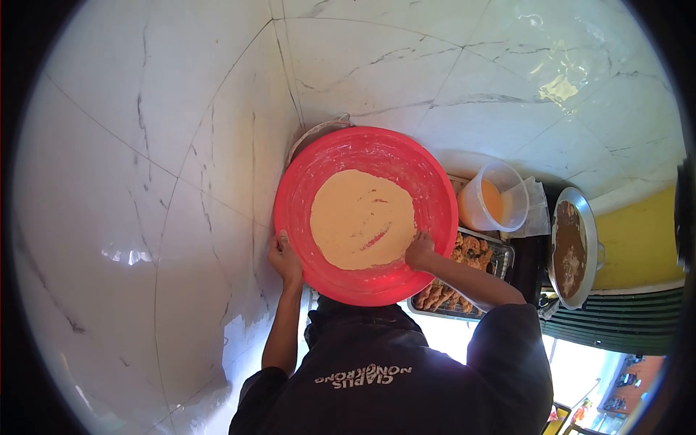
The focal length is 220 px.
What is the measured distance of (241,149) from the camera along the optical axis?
1.008 feet

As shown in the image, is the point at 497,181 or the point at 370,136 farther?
the point at 497,181

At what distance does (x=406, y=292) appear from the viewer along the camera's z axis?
1.601 feet

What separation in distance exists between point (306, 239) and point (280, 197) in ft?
0.487

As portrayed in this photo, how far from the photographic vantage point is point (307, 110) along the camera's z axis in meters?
0.518

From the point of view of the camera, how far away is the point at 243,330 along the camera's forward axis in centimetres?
38.5

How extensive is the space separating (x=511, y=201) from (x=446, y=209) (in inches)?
12.33

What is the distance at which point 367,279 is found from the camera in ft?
1.963

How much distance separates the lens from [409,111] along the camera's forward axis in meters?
0.463

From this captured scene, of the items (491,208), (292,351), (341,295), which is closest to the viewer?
(292,351)

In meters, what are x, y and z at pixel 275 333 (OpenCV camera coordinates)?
(-0.160, 0.246, 0.395)

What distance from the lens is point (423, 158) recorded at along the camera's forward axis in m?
0.553

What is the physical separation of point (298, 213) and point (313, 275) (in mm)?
180

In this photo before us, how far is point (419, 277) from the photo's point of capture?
1.757 ft

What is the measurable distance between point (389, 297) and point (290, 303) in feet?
0.735

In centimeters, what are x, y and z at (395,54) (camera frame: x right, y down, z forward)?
(7.5, -28.0, 31.2)

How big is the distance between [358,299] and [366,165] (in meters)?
0.391

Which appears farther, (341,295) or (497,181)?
(497,181)

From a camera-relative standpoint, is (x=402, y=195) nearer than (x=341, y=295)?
No

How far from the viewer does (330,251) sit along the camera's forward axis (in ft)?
2.107

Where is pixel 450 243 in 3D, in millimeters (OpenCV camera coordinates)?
(240, 71, 508)

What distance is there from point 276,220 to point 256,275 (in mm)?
136

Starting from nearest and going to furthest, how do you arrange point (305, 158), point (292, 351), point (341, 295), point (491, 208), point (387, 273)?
1. point (292, 351)
2. point (341, 295)
3. point (305, 158)
4. point (387, 273)
5. point (491, 208)
